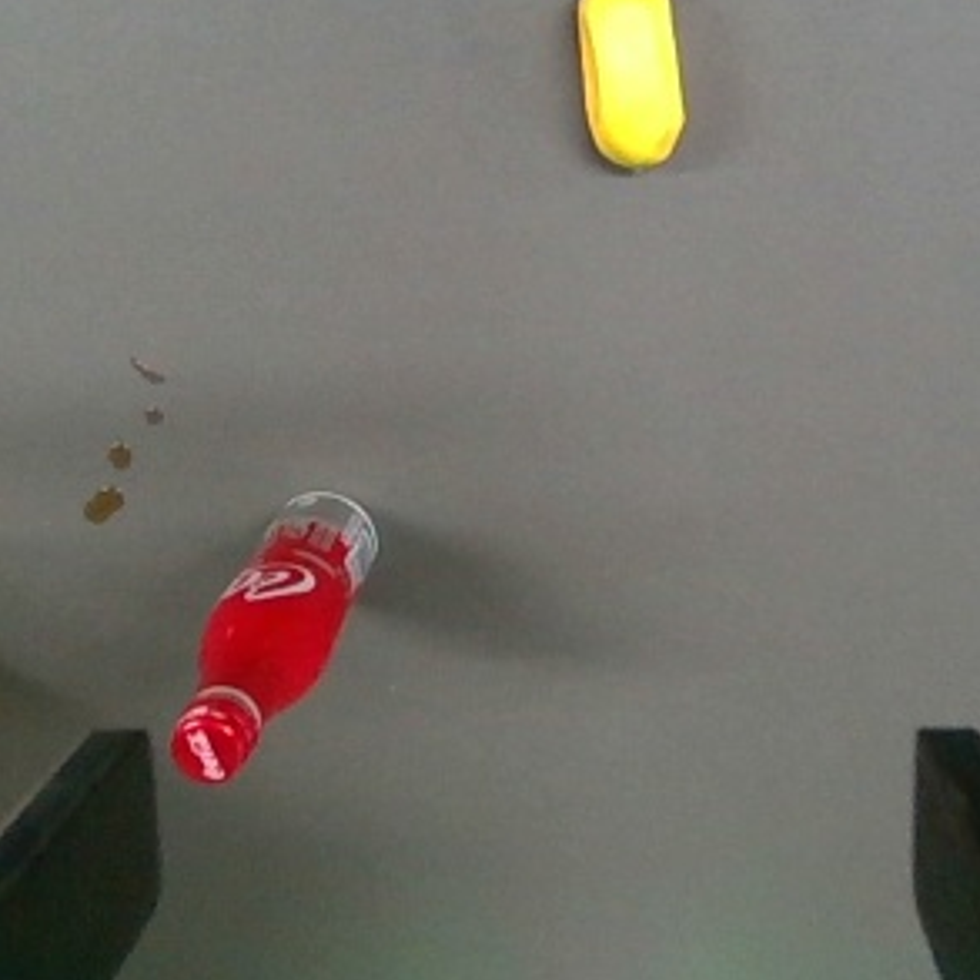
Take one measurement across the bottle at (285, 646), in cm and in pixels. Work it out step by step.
Real span: about 4.9 cm
Edge pixels: (216, 612), (324, 666)
Apparent span = sqrt((324 - 216)^2 + (666 - 612)^2) = 121 px
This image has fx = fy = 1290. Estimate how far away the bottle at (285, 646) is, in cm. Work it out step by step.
Depth = focal length * real span / apparent span = 1290 * 4.9 / 121 = 52.2 cm
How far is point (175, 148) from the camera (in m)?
0.593
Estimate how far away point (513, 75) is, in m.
0.585
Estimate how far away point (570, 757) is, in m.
0.669
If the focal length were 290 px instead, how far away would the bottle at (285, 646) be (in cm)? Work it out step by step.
Depth = focal length * real span / apparent span = 290 * 4.9 / 121 = 11.7 cm
